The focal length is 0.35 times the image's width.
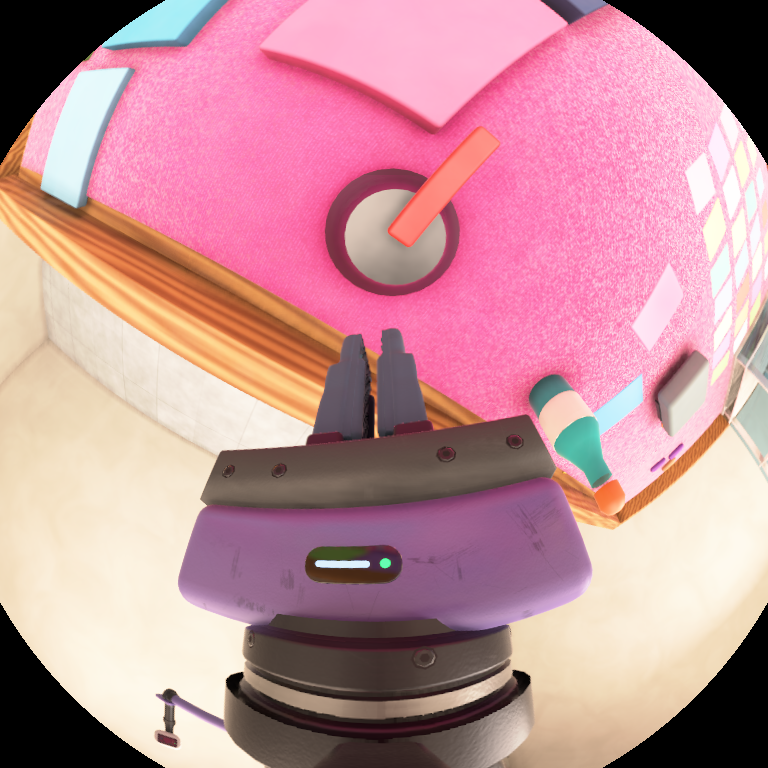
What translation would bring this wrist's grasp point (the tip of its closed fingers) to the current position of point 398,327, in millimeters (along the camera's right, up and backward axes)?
(18, 36, -97)

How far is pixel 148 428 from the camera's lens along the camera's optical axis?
1318mm

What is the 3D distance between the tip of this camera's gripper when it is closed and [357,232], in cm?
8.3

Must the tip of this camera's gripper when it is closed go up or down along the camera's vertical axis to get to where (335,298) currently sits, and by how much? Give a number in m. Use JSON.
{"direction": "up", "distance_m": 0.059}

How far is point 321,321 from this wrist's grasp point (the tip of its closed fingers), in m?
0.120

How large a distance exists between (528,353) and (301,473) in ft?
0.923

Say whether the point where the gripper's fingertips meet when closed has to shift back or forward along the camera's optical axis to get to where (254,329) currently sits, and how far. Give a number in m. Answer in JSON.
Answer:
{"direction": "forward", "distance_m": 0.061}

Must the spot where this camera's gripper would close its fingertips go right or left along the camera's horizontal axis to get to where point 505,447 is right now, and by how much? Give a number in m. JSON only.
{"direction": "right", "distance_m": 0.034}

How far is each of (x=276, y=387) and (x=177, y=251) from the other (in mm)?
182

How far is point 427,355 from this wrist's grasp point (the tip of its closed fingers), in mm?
127

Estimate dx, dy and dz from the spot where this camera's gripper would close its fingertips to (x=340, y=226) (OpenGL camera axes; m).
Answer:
(-0.026, 0.093, -0.012)

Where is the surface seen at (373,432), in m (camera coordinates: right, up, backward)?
(-0.005, -0.022, -0.117)

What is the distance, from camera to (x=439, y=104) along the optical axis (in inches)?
4.34

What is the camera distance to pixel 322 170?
16.0 centimetres

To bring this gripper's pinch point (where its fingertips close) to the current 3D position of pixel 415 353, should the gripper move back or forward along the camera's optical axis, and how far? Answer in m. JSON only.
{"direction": "forward", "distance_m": 0.115}

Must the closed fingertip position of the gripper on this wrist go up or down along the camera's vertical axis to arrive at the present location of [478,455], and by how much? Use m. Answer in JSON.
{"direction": "down", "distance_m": 0.035}

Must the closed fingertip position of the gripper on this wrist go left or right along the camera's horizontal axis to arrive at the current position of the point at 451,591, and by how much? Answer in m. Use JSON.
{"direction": "right", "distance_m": 0.016}

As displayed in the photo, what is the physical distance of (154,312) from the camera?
0.166 metres

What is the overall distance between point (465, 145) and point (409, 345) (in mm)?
187

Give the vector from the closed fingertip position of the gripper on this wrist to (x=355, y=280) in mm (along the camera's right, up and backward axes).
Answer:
(-19, 66, -53)
